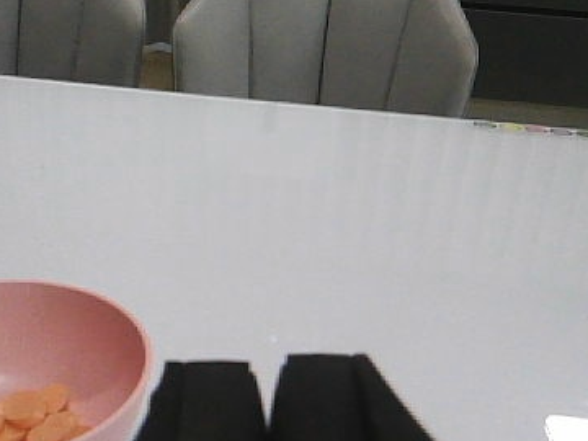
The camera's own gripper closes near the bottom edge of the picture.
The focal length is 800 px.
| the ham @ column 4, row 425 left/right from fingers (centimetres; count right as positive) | -11.6 |
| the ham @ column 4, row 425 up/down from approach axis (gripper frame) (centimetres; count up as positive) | -15.3 |
